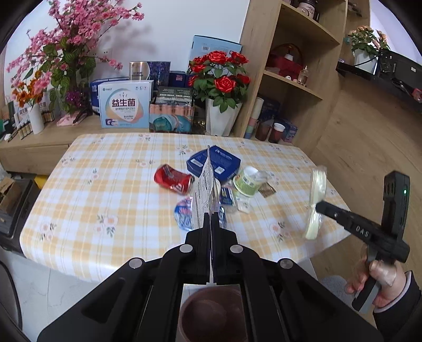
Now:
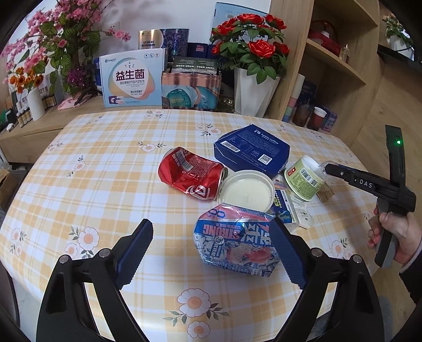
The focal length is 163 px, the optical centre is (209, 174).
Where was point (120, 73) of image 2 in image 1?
[116, 100]
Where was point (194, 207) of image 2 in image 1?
[174, 199]
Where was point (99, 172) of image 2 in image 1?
[111, 180]
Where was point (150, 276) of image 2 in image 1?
[150, 238]
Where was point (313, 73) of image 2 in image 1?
[277, 92]
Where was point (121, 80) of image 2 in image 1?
[116, 107]
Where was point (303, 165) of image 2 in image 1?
[244, 173]
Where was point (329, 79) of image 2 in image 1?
[291, 96]
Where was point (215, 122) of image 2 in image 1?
[189, 143]
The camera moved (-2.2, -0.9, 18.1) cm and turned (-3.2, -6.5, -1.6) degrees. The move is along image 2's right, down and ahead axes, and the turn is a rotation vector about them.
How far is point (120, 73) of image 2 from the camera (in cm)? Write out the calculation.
In image 1: (116, 100)
Lens distortion: too large to triangulate
Depth by eye ~ 46.0 cm
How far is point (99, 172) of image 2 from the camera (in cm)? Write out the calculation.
In image 1: (111, 180)
Lens distortion: too large to triangulate
Depth by eye ~ 26.9 cm
